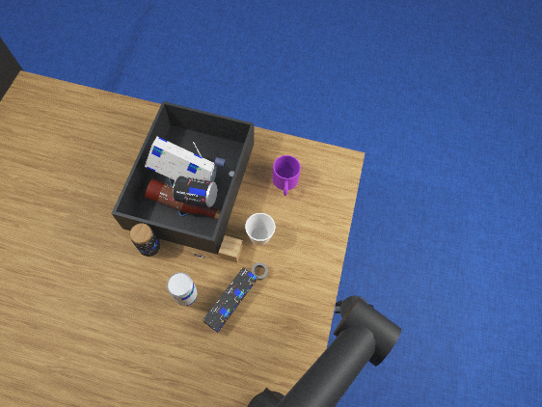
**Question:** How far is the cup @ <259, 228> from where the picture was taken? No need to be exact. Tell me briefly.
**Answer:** The cup @ <259, 228> appears at a camera distance of 131cm.

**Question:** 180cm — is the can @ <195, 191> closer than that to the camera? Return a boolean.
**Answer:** true

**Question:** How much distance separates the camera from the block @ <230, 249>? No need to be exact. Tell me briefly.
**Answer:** Seen from the camera, the block @ <230, 249> lies at a depth of 123cm.

